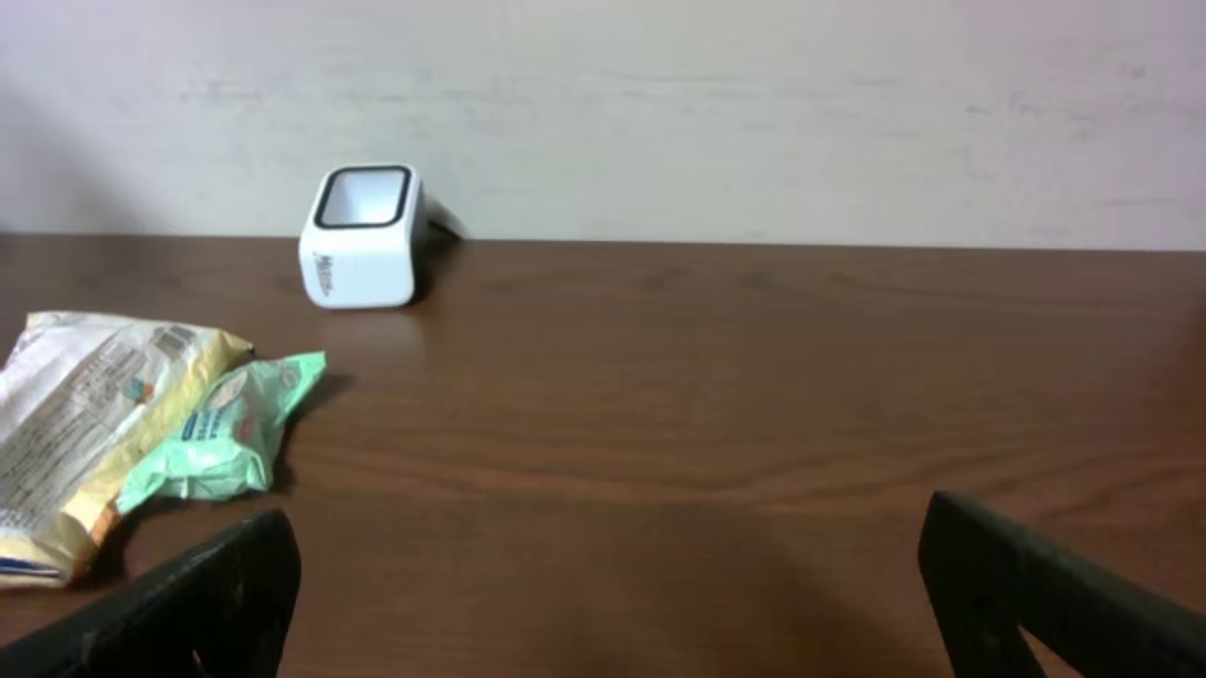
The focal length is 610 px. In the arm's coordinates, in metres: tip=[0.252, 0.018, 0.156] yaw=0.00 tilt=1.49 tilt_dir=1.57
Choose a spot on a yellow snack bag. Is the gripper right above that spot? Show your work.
Yellow snack bag: pixel (106, 375)
Spot straight below the gripper: below the picture
Offset right in the picture ≈ -0.270 m
Offset up in the picture ≈ 0.211 m
Picture right, in the arm's axes = (cos(yaw), sin(yaw)) = (cos(0.00), sin(0.00)) = (1.000, 0.000)
Picture up, in the arm's axes = (-sin(yaw), cos(yaw)) = (0.000, 1.000)
Move = offset right × picture right + offset up × picture up = -0.270 × (1.000, 0.000) + 0.211 × (0.000, 1.000) = (-0.270, 0.211) m
Goal = tip + move = (0.252, 0.018) + (-0.270, 0.211) = (-0.018, 0.229) m
Length of the move = √((-0.270)² + 0.211²) = 0.343 m
Lined up (within 0.02 m)? 0.343 ≥ 0.02, so no
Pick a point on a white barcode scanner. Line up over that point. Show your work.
White barcode scanner: pixel (366, 226)
Spot straight below the gripper: below the picture
Offset right in the picture ≈ -0.184 m
Offset up in the picture ≈ 0.394 m
Picture right, in the arm's axes = (cos(yaw), sin(yaw)) = (cos(0.00), sin(0.00)) = (1.000, 0.000)
Picture up, in the arm's axes = (-sin(yaw), cos(yaw)) = (0.000, 1.000)
Move = offset right × picture right + offset up × picture up = -0.184 × (1.000, 0.000) + 0.394 × (0.000, 1.000) = (-0.184, 0.394) m
Goal = tip + move = (0.252, 0.018) + (-0.184, 0.394) = (0.068, 0.412) m
Length of the move = √((-0.184)² + 0.394²) = 0.435 m
Already lined up (within 0.02 m)? 0.435 ≥ 0.02, so no
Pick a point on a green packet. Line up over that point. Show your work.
Green packet: pixel (211, 462)
Spot straight below the gripper: below the picture
Offset right in the picture ≈ -0.196 m
Offset up in the picture ≈ 0.168 m
Picture right, in the arm's axes = (cos(yaw), sin(yaw)) = (cos(0.00), sin(0.00)) = (1.000, 0.000)
Picture up, in the arm's axes = (-sin(yaw), cos(yaw)) = (0.000, 1.000)
Move = offset right × picture right + offset up × picture up = -0.196 × (1.000, 0.000) + 0.168 × (0.000, 1.000) = (-0.196, 0.168) m
Goal = tip + move = (0.252, 0.018) + (-0.196, 0.168) = (0.056, 0.186) m
Length of the move = √((-0.196)² + 0.168²) = 0.258 m
Already lined up (within 0.02 m)? 0.258 ≥ 0.02, so no
